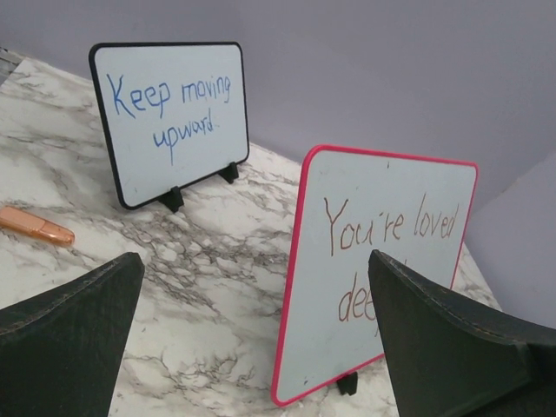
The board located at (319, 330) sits 43.7 cm from the camera.
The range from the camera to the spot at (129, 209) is 50.7 cm.
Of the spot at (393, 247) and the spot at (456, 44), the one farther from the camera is the spot at (456, 44).
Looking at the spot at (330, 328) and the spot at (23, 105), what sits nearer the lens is the spot at (330, 328).
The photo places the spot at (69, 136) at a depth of 56.7 cm.
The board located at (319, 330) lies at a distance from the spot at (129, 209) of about 29.4 cm.
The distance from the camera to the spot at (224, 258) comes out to 56.5 cm.
